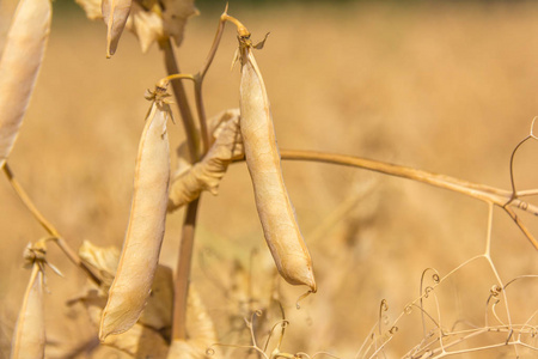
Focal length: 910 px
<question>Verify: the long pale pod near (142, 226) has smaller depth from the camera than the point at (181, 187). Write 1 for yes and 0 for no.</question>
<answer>1</answer>
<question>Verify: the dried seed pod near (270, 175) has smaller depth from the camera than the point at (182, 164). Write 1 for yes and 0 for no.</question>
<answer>1</answer>
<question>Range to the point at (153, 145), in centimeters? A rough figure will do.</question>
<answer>21 cm</answer>
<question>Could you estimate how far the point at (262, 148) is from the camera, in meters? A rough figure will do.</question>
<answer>0.21 m</answer>
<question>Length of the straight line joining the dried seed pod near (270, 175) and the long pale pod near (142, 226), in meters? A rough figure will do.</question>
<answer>0.03 m</answer>
